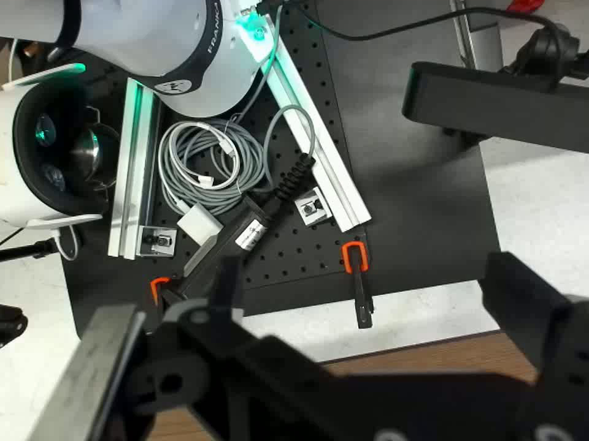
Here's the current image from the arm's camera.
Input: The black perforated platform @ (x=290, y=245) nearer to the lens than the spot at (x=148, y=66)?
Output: no
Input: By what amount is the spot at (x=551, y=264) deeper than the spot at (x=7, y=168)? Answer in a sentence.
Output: My estimate is 58.2 cm.
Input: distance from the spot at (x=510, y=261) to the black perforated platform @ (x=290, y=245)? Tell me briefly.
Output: About 44.6 cm.
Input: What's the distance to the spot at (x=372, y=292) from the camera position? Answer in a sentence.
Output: I'd say 57.4 cm.
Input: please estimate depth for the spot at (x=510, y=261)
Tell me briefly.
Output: About 15.1 cm from the camera.
